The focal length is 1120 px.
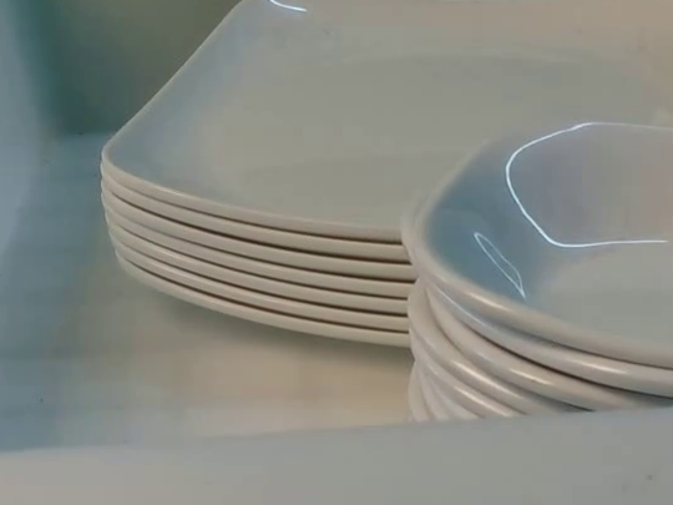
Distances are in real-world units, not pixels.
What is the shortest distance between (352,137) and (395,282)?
0.359ft

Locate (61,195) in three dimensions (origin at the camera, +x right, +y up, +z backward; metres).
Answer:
(-0.132, 0.027, -0.542)

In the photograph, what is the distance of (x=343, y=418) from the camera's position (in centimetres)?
38.1

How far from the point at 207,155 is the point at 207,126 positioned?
2.2cm

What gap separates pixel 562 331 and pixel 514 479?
90 mm

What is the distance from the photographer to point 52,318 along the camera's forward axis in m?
0.444

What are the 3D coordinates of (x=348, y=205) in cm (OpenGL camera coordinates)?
(0.4, 1.8, -42.2)

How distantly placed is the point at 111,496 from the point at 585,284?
0.178m

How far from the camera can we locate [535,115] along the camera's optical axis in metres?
0.474

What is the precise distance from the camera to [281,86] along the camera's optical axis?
50.5 centimetres

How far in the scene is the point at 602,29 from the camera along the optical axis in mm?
520

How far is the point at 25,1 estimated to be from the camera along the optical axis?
0.567 metres

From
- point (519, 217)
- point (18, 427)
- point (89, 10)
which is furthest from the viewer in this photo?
point (89, 10)

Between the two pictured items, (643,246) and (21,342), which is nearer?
(643,246)

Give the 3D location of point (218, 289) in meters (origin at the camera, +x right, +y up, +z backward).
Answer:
(-0.042, -0.013, -0.401)

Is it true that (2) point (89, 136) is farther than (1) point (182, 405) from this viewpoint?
Yes

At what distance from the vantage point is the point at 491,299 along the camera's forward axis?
0.762 feet

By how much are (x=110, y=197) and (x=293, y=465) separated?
282 millimetres

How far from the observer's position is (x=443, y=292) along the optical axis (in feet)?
0.803

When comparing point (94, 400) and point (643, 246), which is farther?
point (94, 400)

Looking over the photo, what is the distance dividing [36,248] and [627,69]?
27.0cm

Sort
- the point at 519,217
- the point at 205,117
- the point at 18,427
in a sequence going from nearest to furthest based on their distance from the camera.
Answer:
the point at 519,217
the point at 18,427
the point at 205,117

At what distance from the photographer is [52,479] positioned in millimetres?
139
